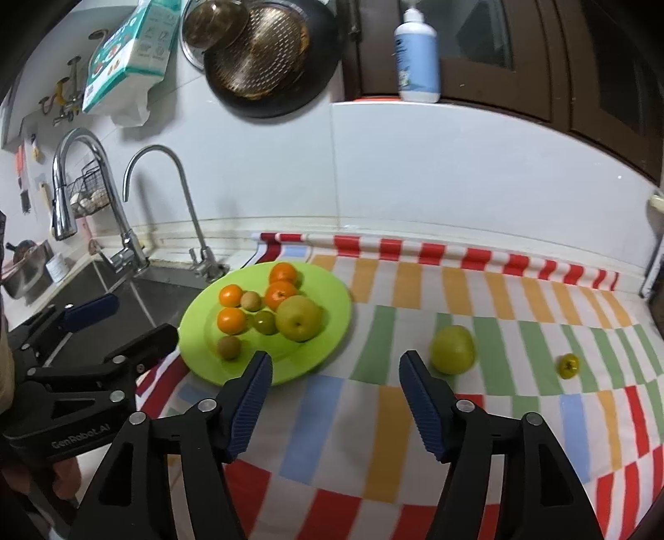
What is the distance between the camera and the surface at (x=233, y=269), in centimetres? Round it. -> 43 centimetres, roughly.
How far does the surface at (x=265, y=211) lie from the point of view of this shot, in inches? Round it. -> Roughly 17 inches from the viewpoint.
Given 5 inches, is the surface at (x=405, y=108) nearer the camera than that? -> No.
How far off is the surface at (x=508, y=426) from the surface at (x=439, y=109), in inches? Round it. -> About 14 inches.
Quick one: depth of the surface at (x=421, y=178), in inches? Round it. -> About 13 inches.
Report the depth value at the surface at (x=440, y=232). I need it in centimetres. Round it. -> Roughly 38 centimetres from the viewpoint.
